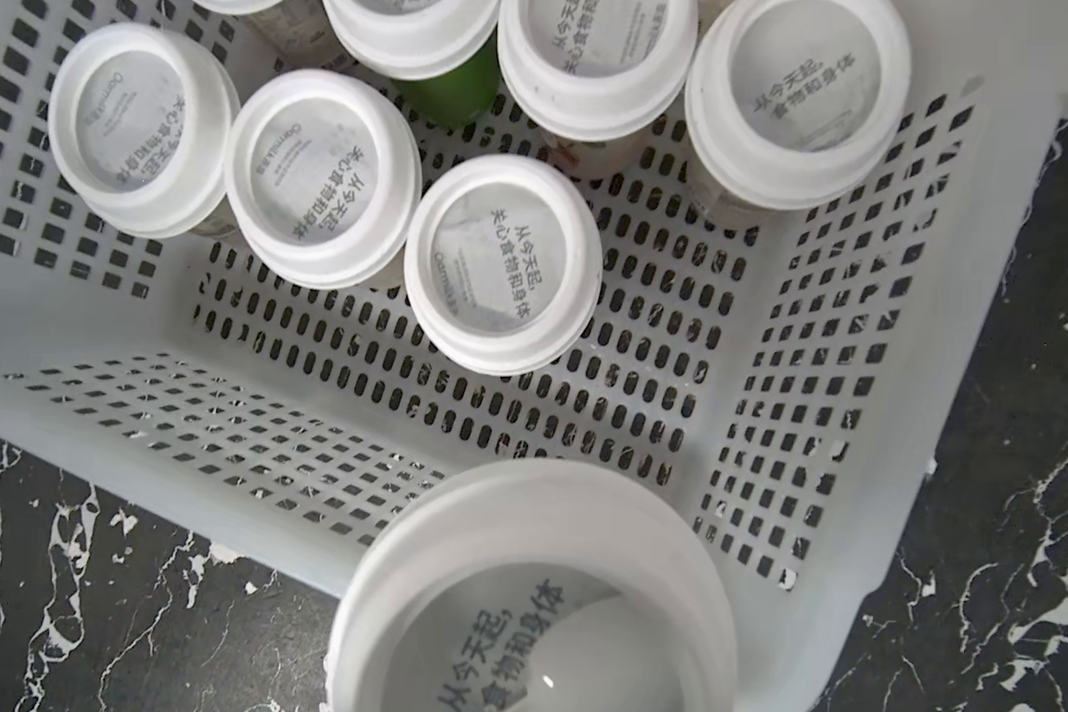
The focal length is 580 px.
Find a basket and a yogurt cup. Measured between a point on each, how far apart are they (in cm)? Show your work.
Basket: at (264, 406), depth ≈ 27.1 cm
Yogurt cup: at (500, 240), depth ≈ 21.2 cm
Offset across the image ≈ 12.5 cm
Depth offset = 27.1 − 21.2 = 5.9 cm
Straight-line distance = √(offset across the image² + depth offset²) = √(12.5² + 5.9²) = 13.8 cm
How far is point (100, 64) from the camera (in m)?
0.220
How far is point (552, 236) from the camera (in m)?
0.208
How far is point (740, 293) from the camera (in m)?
0.271
